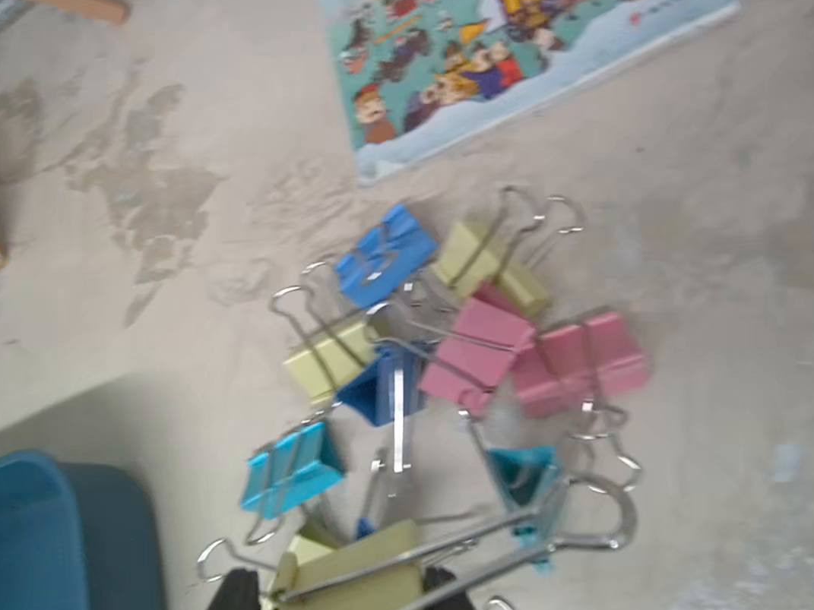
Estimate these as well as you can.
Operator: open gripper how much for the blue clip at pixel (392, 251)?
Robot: Approx. 1.3 inches
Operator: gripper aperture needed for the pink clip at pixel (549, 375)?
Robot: Approx. 1.3 inches
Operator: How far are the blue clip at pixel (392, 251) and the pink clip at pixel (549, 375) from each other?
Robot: Approx. 3.8 inches
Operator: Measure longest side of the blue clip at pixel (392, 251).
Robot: Approx. 2.0 inches
